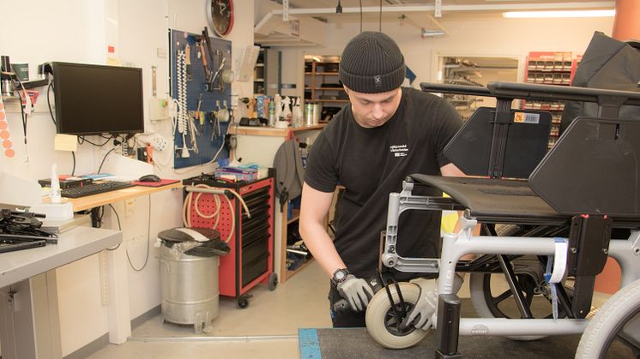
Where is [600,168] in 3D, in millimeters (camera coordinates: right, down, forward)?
(477, -19, 857)

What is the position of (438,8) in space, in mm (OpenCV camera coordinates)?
(994, -1428, 4215)

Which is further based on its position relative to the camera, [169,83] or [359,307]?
[169,83]

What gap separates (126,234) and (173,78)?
1061 millimetres

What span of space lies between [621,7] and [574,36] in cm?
303

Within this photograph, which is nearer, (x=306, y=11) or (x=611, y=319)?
(x=611, y=319)

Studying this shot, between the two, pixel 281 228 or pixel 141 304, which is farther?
pixel 281 228

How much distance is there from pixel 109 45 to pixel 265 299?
2068 mm

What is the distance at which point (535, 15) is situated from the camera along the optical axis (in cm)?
564

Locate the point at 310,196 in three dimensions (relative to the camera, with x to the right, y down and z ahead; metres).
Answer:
(-0.03, 0.05, 1.58)

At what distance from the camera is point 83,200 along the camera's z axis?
2.17 meters

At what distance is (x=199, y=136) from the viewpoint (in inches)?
146

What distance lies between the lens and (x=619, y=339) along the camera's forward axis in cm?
108

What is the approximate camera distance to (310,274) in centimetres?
436

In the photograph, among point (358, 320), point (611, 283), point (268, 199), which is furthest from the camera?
point (268, 199)

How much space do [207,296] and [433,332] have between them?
7.07 ft

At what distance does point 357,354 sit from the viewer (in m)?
1.19

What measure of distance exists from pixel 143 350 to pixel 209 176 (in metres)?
1.26

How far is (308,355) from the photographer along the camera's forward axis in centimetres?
118

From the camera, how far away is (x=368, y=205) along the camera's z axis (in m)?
1.55

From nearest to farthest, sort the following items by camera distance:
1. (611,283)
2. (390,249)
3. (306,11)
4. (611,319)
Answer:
(611,319)
(390,249)
(611,283)
(306,11)

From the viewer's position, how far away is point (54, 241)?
1.75 m

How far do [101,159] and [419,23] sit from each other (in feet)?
13.3
